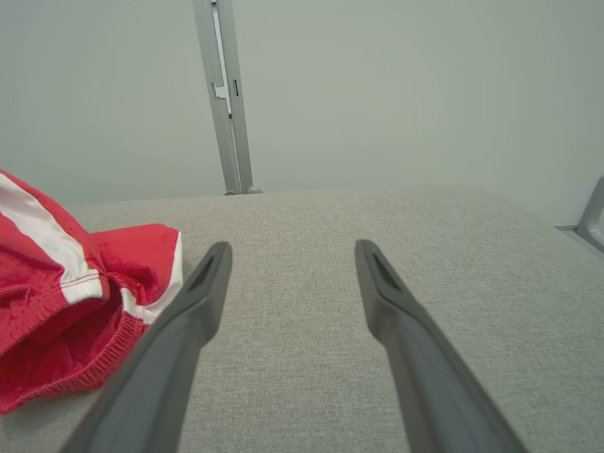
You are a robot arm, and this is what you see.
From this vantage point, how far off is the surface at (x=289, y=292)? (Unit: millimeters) 276 mm
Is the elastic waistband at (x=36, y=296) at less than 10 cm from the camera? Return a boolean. false
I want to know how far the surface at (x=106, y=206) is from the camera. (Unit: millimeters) 457 mm
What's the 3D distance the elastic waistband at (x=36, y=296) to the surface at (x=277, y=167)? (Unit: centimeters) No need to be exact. 65 cm
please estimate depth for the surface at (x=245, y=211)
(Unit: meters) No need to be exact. 0.42 m
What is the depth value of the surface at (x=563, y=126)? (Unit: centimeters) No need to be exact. 78 cm
